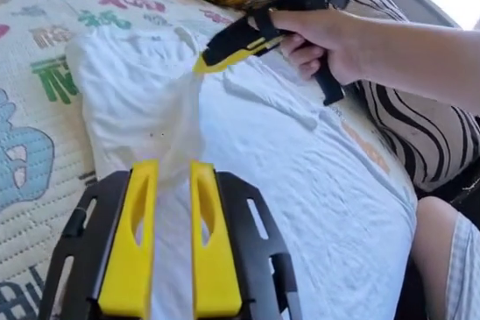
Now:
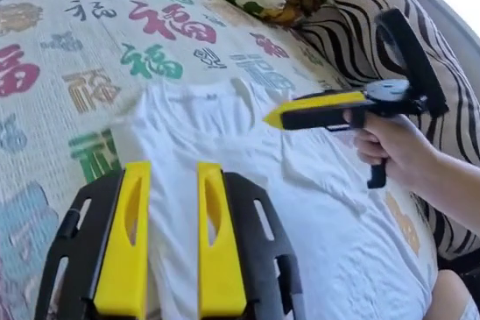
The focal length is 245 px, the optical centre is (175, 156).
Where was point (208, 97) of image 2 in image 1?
[152, 38]
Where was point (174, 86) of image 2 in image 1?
[123, 31]
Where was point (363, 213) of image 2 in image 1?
[315, 128]
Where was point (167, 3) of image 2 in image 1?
out of view
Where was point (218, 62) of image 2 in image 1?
[165, 22]
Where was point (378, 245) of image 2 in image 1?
[339, 156]
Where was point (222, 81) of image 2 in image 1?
[167, 30]
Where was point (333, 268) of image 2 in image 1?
[288, 162]
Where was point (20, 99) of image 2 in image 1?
out of view
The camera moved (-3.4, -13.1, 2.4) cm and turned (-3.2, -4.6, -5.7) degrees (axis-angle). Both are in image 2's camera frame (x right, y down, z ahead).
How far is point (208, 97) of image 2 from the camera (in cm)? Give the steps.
In image 1: (152, 38)
Lens distortion: too large to triangulate
Depth: about 34.6 cm
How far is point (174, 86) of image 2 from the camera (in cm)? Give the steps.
In image 1: (123, 31)
Lens distortion: too large to triangulate
Depth: about 33.7 cm
